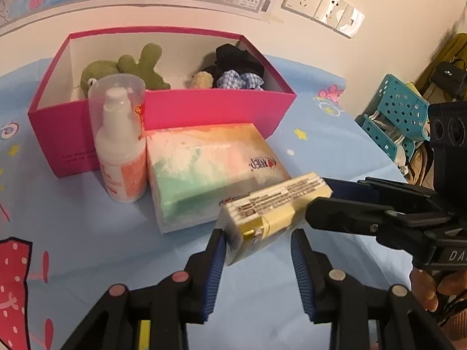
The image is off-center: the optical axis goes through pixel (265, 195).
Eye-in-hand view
Give the white pump bottle's coordinates in the camera frame, in centimeters, with axes x right, y down, z forward.
(-9.9, -2.7, 13.0)
Please state where the green plush frog is relative to the camera as three numbers (x, y, z) in centimeters, using axes x right, y down, z forward.
(-16.5, -14.5, 20.7)
